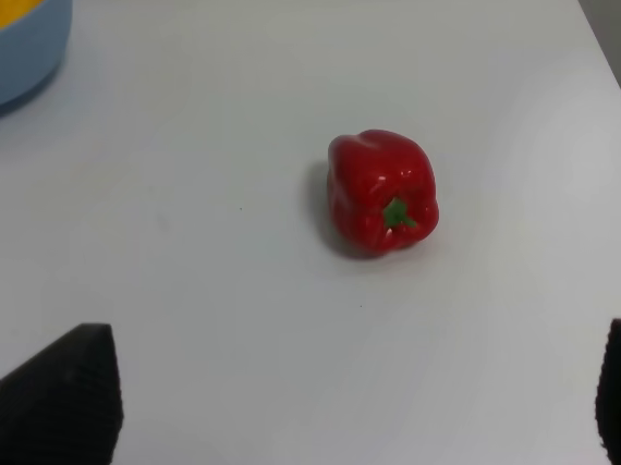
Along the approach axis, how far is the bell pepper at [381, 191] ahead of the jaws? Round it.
0.29 m
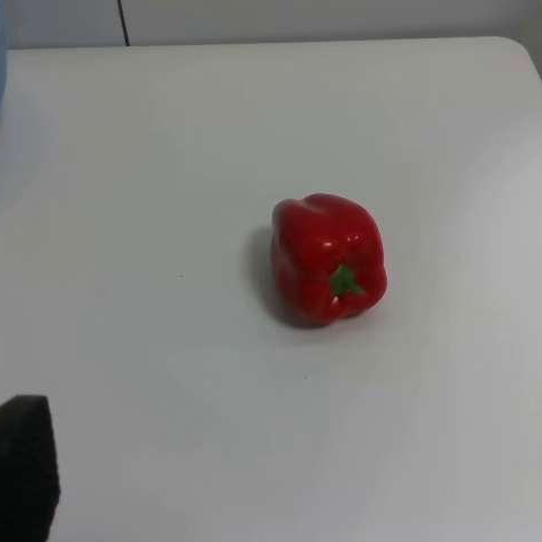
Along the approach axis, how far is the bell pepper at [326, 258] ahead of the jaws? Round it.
0.29 m
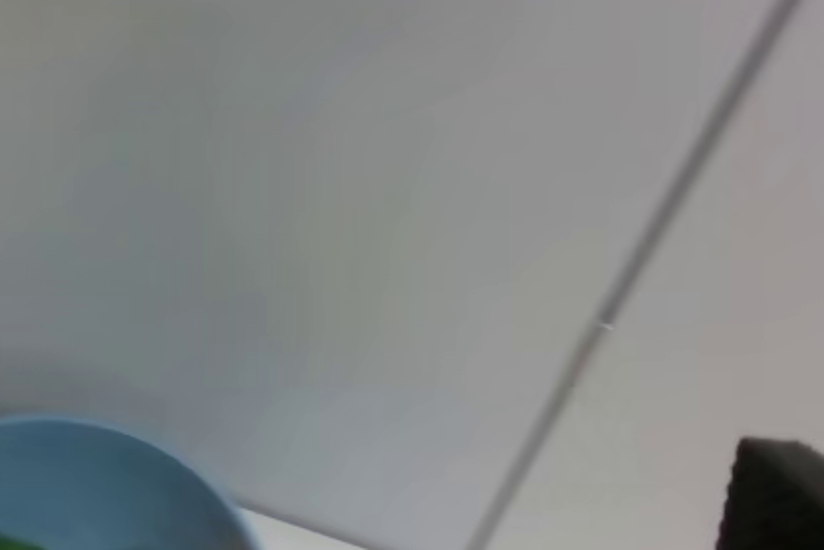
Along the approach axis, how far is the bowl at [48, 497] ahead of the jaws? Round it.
0.33 m
